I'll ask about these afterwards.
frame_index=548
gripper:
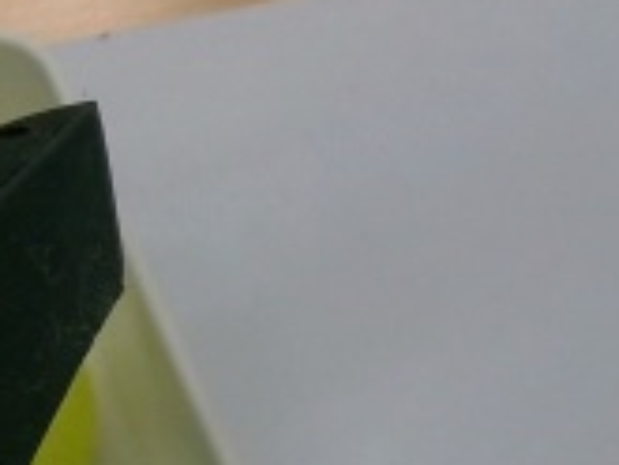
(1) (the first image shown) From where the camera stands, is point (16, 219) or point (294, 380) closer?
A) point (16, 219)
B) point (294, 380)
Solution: A)
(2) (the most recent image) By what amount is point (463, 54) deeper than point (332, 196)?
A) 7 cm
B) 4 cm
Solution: A)
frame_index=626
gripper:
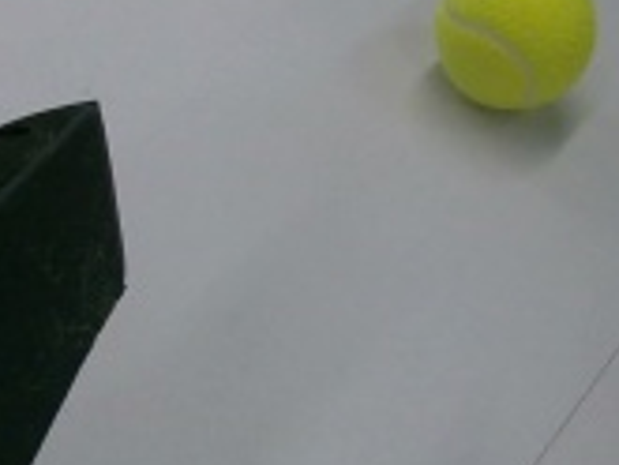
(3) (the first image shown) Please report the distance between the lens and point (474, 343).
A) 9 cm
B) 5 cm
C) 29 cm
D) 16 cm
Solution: C)
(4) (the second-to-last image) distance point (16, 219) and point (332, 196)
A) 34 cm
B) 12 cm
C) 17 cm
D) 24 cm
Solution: D)
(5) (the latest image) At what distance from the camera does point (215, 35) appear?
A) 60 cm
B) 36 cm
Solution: B)
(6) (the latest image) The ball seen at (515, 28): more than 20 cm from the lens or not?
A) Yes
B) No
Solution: A)
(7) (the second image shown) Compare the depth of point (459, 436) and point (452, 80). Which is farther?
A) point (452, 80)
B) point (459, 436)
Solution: A)
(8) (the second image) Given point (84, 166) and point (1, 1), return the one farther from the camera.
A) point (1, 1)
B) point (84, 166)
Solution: A)
